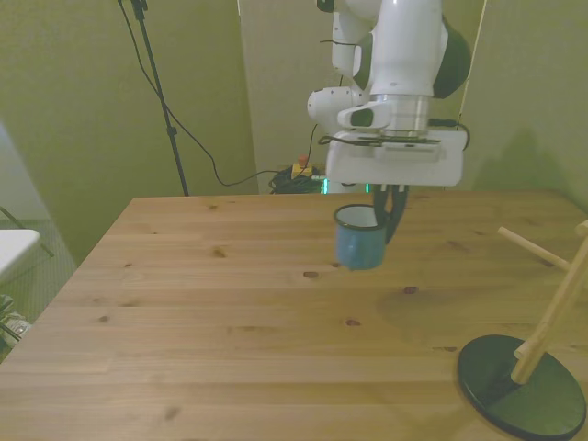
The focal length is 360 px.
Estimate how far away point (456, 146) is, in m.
0.526
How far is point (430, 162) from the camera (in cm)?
53.2
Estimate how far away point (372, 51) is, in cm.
52.4
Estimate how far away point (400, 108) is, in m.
0.487
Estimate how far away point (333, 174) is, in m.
0.535
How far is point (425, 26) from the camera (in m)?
0.457
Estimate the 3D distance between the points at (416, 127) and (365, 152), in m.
0.077
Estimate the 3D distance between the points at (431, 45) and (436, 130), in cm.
11.8
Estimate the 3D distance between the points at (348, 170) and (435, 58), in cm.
18.3
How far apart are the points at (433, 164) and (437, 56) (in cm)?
14.5
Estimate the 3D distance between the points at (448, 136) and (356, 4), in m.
0.344
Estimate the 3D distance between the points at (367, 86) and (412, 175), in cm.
15.5
